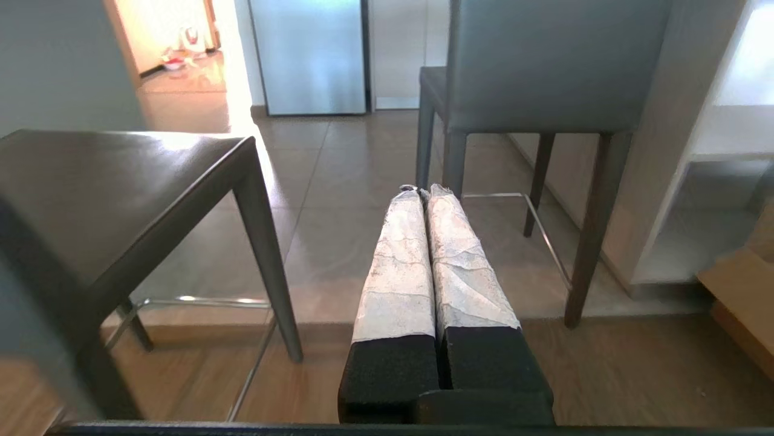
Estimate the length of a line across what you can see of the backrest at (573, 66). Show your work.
True size ≈ 36.5 cm
Opposite edges: (447, 66), (655, 66)
Size in the image = 655 − 447 = 208 px
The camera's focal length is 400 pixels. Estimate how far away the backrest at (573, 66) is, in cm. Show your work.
Depth = focal length × true size ÷ size in the image = 400 × 36.5 ÷ 208 = 70.2 cm
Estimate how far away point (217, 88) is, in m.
3.079
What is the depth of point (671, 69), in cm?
85.4
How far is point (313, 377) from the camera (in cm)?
92.8
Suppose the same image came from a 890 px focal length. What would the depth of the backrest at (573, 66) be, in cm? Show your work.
Depth = focal length × true size ÷ size in the image = 890 × 36.5 ÷ 208 = 156.2 cm
